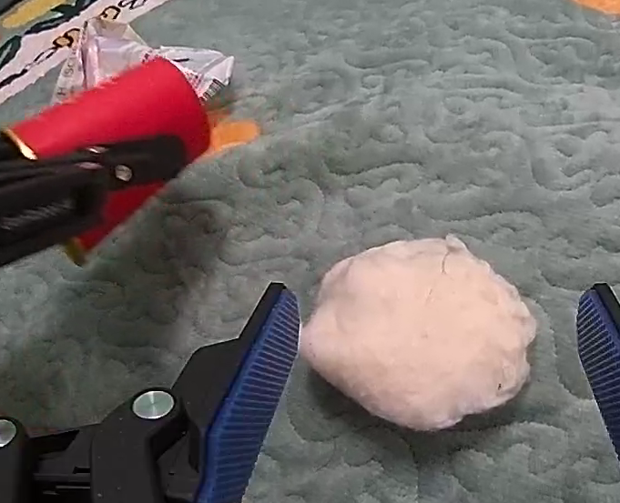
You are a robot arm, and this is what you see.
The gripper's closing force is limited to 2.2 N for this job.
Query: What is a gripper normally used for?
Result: It is used for grasping and holding objects.
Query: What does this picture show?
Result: A gripper with blue ridged pads is open around a fluffy off-white lump on a quilted grey-green cloth, with a red cylindrical object held by another gripper and a crumpled wrapper nearby.
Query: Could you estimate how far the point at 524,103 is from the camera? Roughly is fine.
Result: 26 centimeters.
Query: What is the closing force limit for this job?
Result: The closing force limit is 2.2 N.
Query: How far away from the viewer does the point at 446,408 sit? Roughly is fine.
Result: 16 centimeters.
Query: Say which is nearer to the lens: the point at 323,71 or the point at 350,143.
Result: The point at 350,143.
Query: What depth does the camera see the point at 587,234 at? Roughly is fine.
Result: 20 centimeters.
